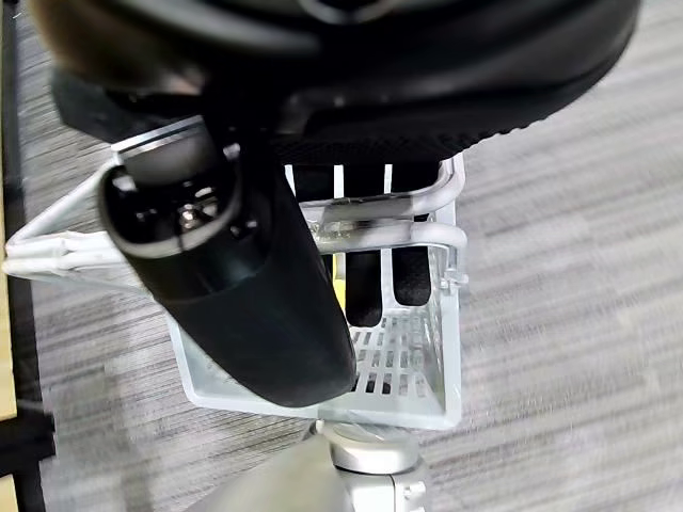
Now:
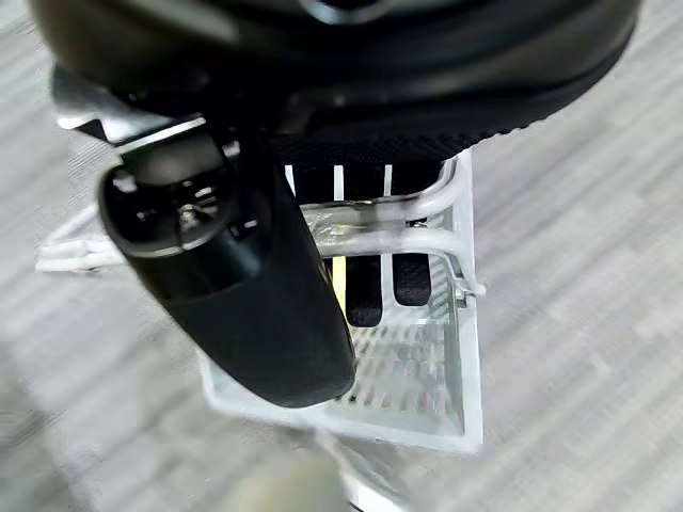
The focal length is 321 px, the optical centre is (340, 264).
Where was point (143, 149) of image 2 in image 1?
on the gripper
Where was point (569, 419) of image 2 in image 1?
[605, 435]
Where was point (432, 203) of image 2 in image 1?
moved
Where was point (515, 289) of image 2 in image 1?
[602, 289]
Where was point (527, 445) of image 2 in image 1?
[551, 440]
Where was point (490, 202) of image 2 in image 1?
[609, 194]
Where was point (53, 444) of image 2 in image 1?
hidden
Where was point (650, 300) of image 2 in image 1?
out of view
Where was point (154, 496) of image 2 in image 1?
hidden
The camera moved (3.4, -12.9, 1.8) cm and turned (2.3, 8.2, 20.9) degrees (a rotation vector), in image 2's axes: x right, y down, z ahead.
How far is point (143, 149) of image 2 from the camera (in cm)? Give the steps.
In image 1: it moves with the camera, so can't triangulate
Depth: about 5.1 cm
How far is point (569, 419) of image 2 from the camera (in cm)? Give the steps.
In image 1: (605, 435)
Lens distortion: small
Corrected for the turn = (605, 435) rotated by (-2.3, -8.2, -20.9) degrees = (579, 343)
Disparity in y = 343 - 419 = -76 px
Pixels from centre = 343 - 264 = 79 px
Depth = (focal length * move down - pixels from centre * move ahead) / disparity = (321 * (-12.9) - 79 * 1.8) / (-76) = (-4140.9 - 142.2) / (-76) = -4283.1 / (-76) = 56.4 cm
